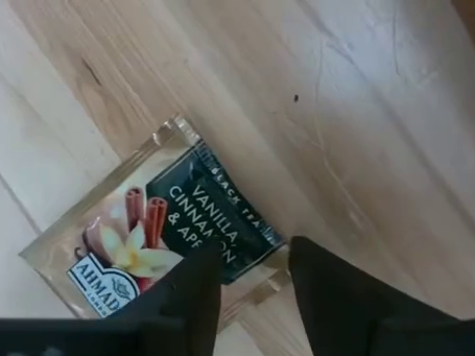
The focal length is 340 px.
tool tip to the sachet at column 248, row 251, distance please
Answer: 0.011 m
